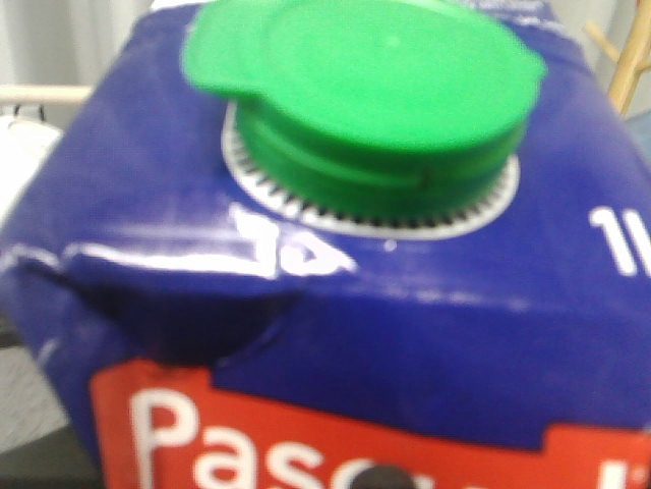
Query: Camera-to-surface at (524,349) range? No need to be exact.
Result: Approximately 67 mm
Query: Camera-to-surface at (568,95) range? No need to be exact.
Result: Approximately 93 mm
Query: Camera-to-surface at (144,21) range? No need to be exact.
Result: Approximately 105 mm
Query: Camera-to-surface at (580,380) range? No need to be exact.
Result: Approximately 68 mm
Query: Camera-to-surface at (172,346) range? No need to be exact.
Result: Approximately 71 mm
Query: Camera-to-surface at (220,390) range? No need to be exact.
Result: Approximately 73 mm
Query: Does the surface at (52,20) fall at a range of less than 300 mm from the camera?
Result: No
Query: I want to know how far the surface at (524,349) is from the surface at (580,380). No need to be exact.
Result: Approximately 9 mm
